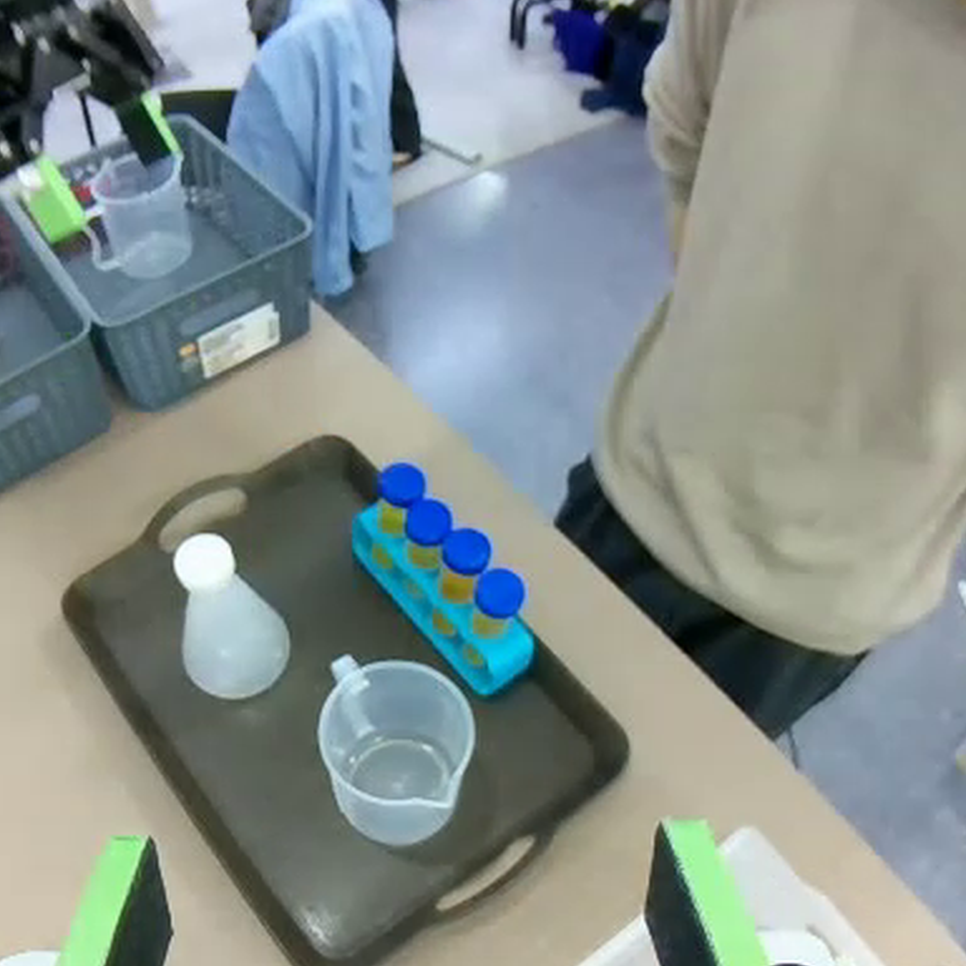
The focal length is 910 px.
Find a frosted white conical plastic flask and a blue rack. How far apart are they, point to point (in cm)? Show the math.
Frosted white conical plastic flask: at (232, 642), depth: about 64.3 cm
Blue rack: at (489, 662), depth: about 64.6 cm
Gap across the image: about 18.3 cm
Depth gap = 64.6 - 64.3 = 0.3 cm
Straight-line distance = sqrt(gap across the image^2 + depth gap^2) = sqrt(18.3^2 + 0.3^2) = 18.3 cm
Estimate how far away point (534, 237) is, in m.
2.409
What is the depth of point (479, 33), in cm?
315.7
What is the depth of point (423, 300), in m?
2.259
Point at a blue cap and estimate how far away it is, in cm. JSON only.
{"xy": [401, 486], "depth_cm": 65.1}
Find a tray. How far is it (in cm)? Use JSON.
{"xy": [338, 899], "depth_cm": 61.1}
